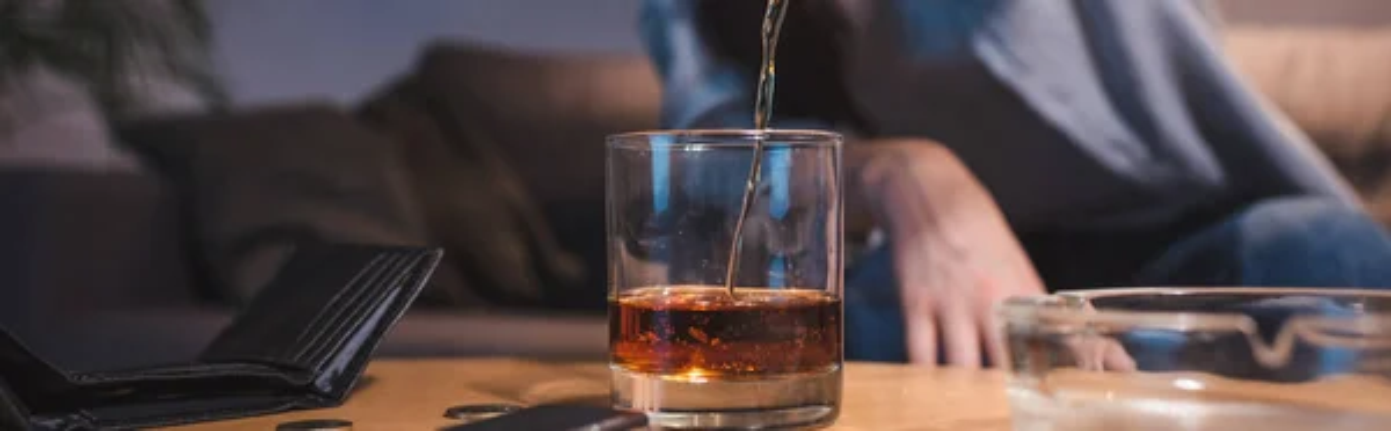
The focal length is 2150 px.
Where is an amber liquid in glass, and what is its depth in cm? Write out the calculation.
Position in the image: (726, 332)
Edge pixels: (610, 330), (840, 332)
Span in pixels = sqrt((840 - 610)^2 + (332 - 330)^2) = 230 px
Actual span ≈ 7.8 cm
Distance from the camera = focal length * actual span / span in pixels = 2150 * 7.8 / 230 = 72.9 cm
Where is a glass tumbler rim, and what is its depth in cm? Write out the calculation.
Position in the image: (724, 140)
Edge pixels: (608, 140), (842, 137)
Span in pixels = sqrt((842 - 608)^2 + (140 - 137)^2) = 234 px
Actual span ≈ 8.2 cm
Distance from the camera = focal length * actual span / span in pixels = 2150 * 8.2 / 234 = 75.3 cm
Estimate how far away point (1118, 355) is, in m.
0.672
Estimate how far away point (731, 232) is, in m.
0.748
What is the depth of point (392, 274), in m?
0.837
